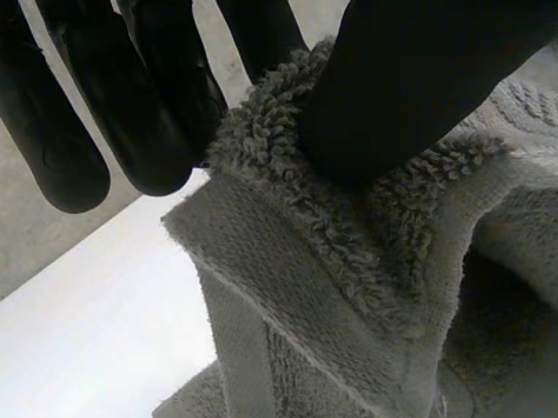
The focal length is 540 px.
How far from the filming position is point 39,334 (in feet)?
1.659

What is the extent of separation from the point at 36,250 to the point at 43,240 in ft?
0.048

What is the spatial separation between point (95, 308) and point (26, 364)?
7.8cm

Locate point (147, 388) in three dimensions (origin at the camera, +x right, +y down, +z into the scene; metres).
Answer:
(-0.092, 0.125, 0.369)

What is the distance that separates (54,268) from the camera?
0.639m

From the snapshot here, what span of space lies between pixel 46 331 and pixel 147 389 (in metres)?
0.193

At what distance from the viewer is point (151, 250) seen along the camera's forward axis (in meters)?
0.554

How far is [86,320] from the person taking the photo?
1.599 ft

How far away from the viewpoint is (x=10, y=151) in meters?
0.616

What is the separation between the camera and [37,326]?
0.522 metres

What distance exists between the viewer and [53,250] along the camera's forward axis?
2.172 feet

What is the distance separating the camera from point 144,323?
44.0 centimetres

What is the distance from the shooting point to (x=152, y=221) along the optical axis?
2.040ft

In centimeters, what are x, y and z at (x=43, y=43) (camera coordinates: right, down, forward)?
(-28.5, -20.1, 62.5)

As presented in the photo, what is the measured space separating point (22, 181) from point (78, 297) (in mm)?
187

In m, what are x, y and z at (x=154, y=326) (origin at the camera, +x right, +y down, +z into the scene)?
(-0.102, 0.095, 0.432)
